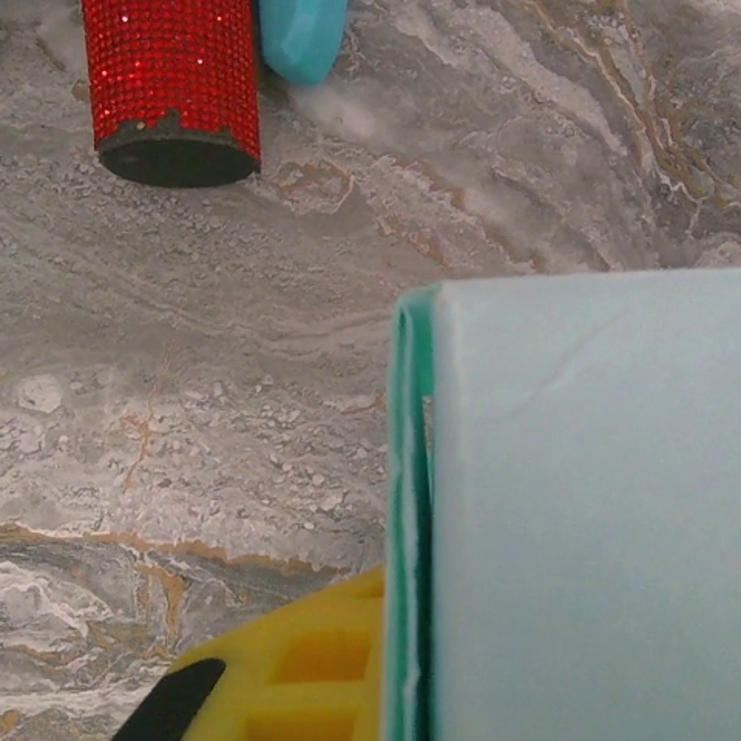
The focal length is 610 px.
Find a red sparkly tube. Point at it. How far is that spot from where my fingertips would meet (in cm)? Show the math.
Where the fingertips would meet: pixel (439, 599), depth ≈ 9.3 cm
Red sparkly tube: pixel (172, 77), depth ≈ 13.6 cm
Forward = object depth − fingertip depth = 13.6 − 9.3 = 4.3 cm
Right of the fingertips ≈ -6.0 cm
Down from the fingertips ≈ -10.2 cm
Straight-line distance = √(forward² + right² + down²) = √(4.3² + (-6.0)² + (-10.2)²) = 12.6 cm
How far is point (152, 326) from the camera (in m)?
0.167
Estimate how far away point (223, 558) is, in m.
0.169
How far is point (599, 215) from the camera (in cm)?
20.4
